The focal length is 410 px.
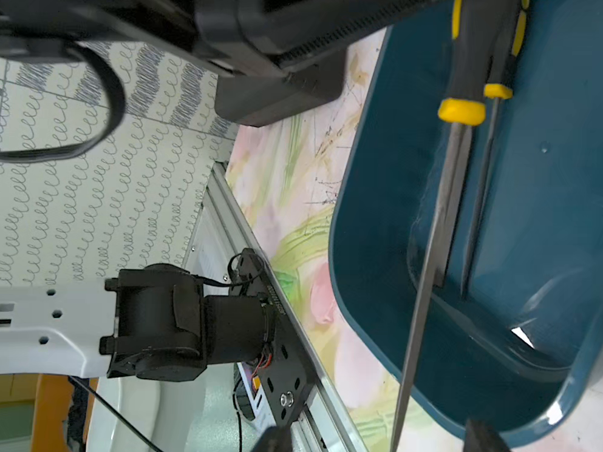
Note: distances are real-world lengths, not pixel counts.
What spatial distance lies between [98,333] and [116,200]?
33.7 centimetres

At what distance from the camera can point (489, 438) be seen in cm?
8.0

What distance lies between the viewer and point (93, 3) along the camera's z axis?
0.080 meters

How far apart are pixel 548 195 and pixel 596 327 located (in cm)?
9.7

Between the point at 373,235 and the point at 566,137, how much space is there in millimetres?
126

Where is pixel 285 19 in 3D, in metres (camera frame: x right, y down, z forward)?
(-0.003, -0.043, 0.092)

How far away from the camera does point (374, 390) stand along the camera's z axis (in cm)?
30.5

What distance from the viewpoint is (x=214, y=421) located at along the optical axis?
1.776 feet

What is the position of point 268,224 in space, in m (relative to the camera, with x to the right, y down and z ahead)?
(-0.034, -0.003, 0.496)

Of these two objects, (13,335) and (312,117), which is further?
(312,117)

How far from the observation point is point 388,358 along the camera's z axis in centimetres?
20.2

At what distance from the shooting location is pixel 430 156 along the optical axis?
26.4 cm

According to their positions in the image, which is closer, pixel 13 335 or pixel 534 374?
pixel 534 374

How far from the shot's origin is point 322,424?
355 millimetres

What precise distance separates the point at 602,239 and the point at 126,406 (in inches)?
28.06

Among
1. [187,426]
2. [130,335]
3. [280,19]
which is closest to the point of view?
[280,19]

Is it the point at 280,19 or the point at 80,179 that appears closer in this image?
the point at 280,19

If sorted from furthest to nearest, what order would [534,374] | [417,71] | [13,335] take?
[13,335] > [417,71] > [534,374]

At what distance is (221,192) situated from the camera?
2.099 ft

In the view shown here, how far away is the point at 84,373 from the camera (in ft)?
1.155

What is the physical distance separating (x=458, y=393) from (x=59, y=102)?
0.573m

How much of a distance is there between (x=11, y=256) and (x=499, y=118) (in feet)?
2.185

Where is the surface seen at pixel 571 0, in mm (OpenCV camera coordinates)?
(145, -113, 193)
